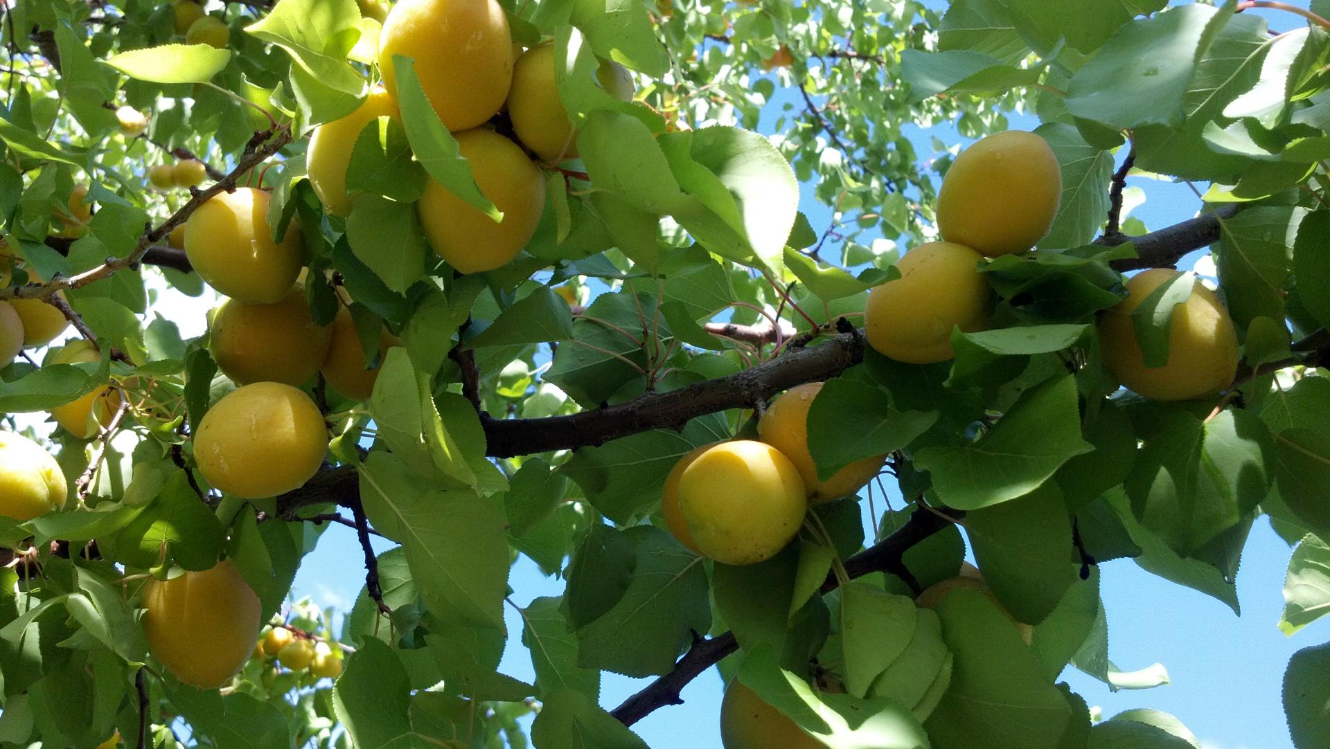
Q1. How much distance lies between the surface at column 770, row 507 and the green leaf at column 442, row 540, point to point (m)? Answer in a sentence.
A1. The distance is about 0.113 m.

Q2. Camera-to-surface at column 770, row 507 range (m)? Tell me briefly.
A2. About 0.461 m.

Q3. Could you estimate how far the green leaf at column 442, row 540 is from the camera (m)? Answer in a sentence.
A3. It's roughly 0.456 m from the lens.

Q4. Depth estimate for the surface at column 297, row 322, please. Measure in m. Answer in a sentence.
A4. I'd say 0.511 m.

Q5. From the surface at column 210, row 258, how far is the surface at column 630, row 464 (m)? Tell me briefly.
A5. About 0.180 m apart.

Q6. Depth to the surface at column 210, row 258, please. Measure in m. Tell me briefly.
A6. Approximately 0.480 m.

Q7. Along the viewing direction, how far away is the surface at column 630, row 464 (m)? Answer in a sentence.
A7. I'd say 0.546 m.

